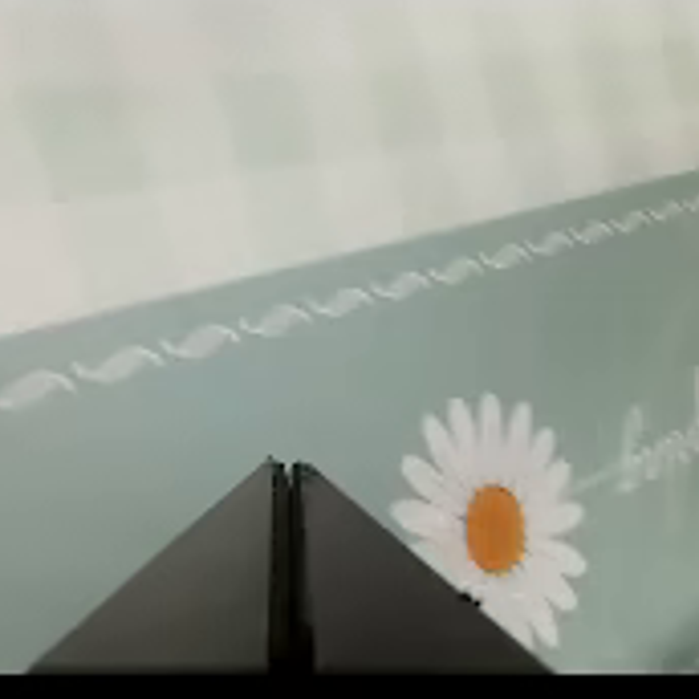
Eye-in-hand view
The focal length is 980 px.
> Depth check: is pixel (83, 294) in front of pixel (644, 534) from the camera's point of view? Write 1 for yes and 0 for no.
1
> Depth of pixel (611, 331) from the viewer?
Around 50.6 cm.
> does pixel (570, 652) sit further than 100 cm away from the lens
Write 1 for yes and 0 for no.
0
